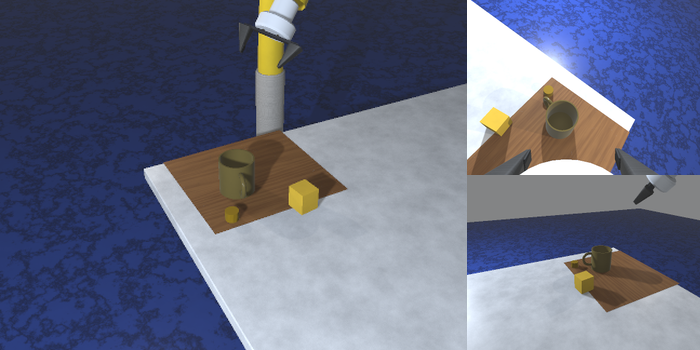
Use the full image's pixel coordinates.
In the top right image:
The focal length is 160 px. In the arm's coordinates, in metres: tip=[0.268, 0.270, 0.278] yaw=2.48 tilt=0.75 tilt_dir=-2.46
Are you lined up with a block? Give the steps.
Block: at (496, 121)
Going straight down, the gripper lands at: (557, 167)
Gap right in the picture: about -0.148 m
Gap up in the picture: about 0.094 m
Picture right, in the arm's axes = (cos(yaw), sin(yaw)) = (cos(2.48), sin(2.48)) = (-0.789, 0.614)
Picture up, in the arm's axes = (-sin(yaw), cos(yaw)) = (-0.614, -0.789)
Move = gap right * picture right + gap up * picture up = -0.148 * (-0.789, 0.614) + 0.094 * (-0.614, -0.789) = (0.059, -0.165) m
Goal = tip + move = (0.268, 0.270) + (0.059, -0.165) = (0.327, 0.105) m
Distance to move = sqrt(0.059^2 + (-0.165)^2) = 0.175 m
Lined up (within 0.02 m)? 0.175 >= 0.02, so no
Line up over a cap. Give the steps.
Cap: at (548, 91)
Going straight down, the gripper lands at: (557, 167)
Gap right in the picture: about -0.041 m
Gap up in the picture: about 0.199 m
Picture right, in the arm's axes = (cos(yaw), sin(yaw)) = (cos(2.48), sin(2.48)) = (-0.789, 0.614)
Picture up, in the arm's axes = (-sin(yaw), cos(yaw)) = (-0.614, -0.789)
Move = gap right * picture right + gap up * picture up = -0.041 * (-0.789, 0.614) + 0.199 * (-0.614, -0.789) = (-0.090, -0.182) m
Goal = tip + move = (0.268, 0.270) + (-0.090, -0.182) = (0.178, 0.088) m
Distance to move = sqrt((-0.090)^2 + (-0.182)^2) = 0.203 m
Lined up before the move (within 0.02 m)? 0.203 >= 0.02, so no
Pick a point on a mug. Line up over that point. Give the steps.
Mug: at (560, 118)
Going straight down, the gripper lands at: (557, 167)
Gap right in the picture: about 0.001 m
Gap up in the picture: about 0.125 m
Picture right, in the arm's axes = (cos(yaw), sin(yaw)) = (cos(2.48), sin(2.48)) = (-0.789, 0.614)
Picture up, in the arm's axes = (-sin(yaw), cos(yaw)) = (-0.614, -0.789)
Move = gap right * picture right + gap up * picture up = 0.001 * (-0.789, 0.614) + 0.125 * (-0.614, -0.789) = (-0.078, -0.098) m
Goal = tip + move = (0.268, 0.270) + (-0.078, -0.098) = (0.190, 0.172) m
Distance to move = sqrt((-0.078)^2 + (-0.098)^2) = 0.125 m
Lined up before the move (within 0.02 m)? 0.125 >= 0.02, so no
